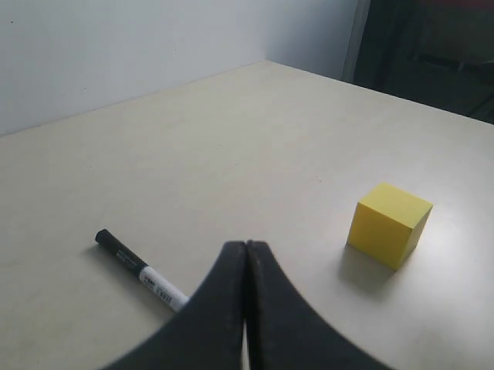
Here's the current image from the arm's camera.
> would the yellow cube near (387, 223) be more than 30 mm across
yes
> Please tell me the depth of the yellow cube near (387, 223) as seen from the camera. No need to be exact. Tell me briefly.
Somewhere near 385 mm.
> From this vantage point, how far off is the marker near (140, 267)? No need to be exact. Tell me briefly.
The camera is 370 mm from the marker near (140, 267).
